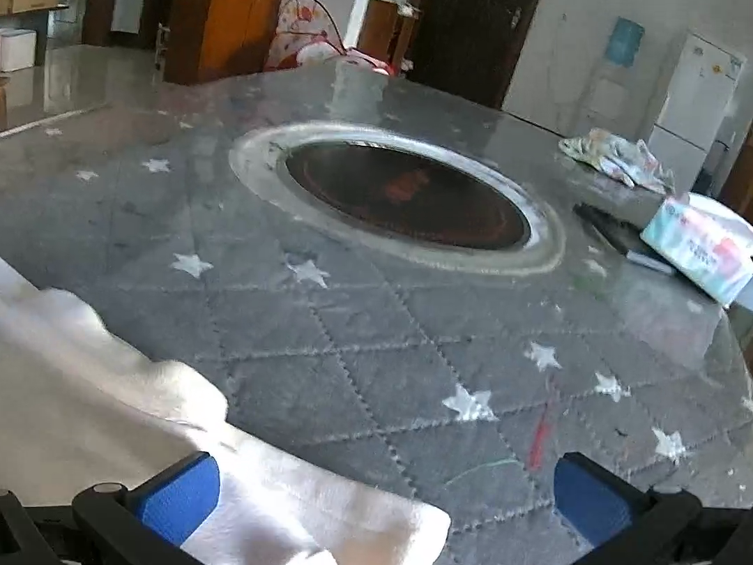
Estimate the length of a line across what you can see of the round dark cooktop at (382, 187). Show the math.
Physical size ≈ 23.0 cm
Opposite edges: (287, 158), (529, 232)
Size in pixels = √((529 - 287)² + (232 - 158)²) = 253 px
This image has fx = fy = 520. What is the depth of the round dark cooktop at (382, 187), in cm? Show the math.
Distance from the camera = focal length × physical size / size in pixels = 520 × 23.0 / 253 = 47.3 cm
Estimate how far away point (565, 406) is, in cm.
26.3
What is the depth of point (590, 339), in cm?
32.5
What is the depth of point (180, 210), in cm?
32.0
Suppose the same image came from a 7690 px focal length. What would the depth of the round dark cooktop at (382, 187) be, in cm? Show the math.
Distance from the camera = focal length × physical size / size in pixels = 7690 × 23.0 / 253 = 699.1 cm
